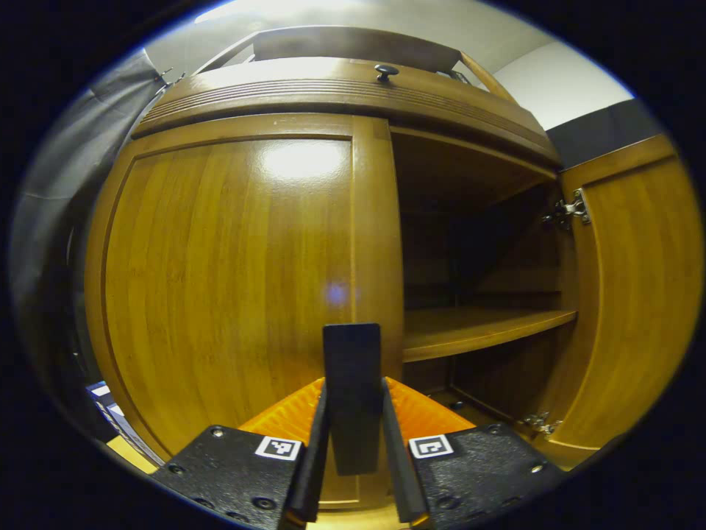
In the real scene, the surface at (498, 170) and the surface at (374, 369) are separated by 0.27 meters, point to point.
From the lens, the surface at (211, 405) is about 0.11 meters away.
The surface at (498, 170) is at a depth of 0.22 meters.
